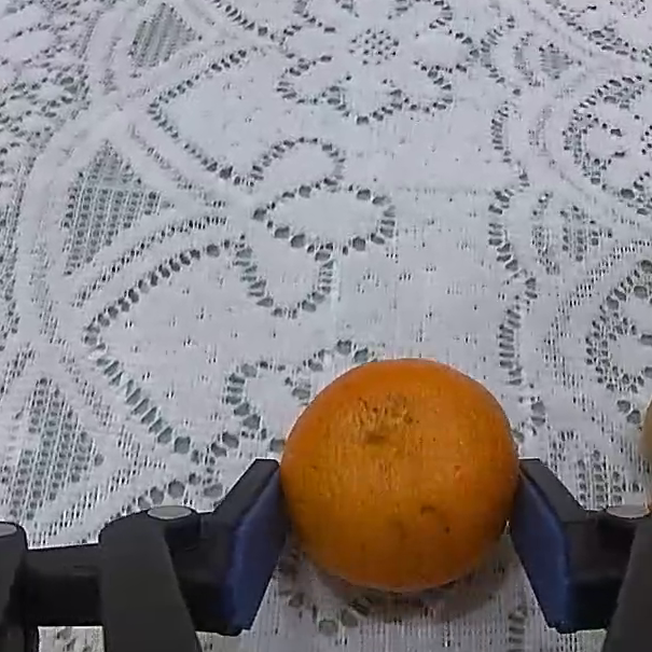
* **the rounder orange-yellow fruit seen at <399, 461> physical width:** 4.2 cm
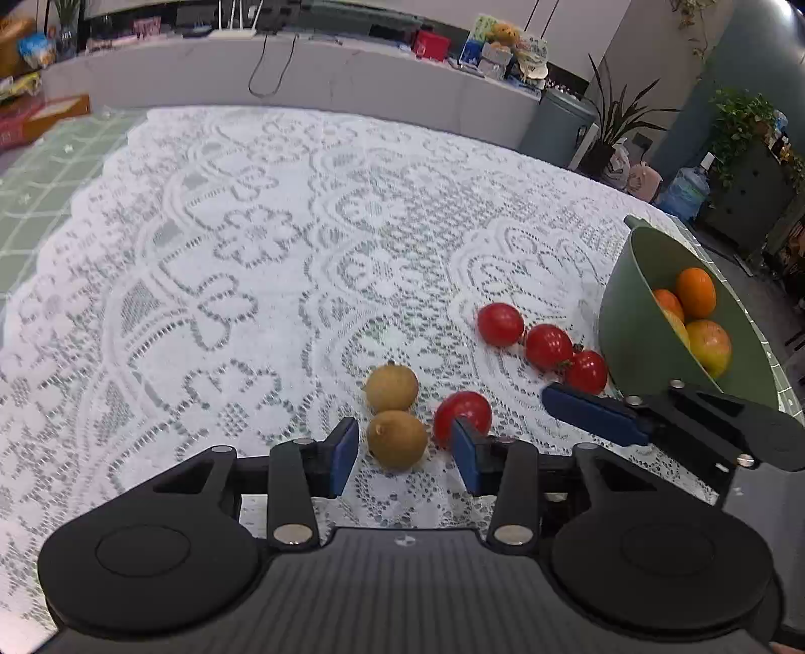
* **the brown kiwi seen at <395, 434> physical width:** 2.5 cm
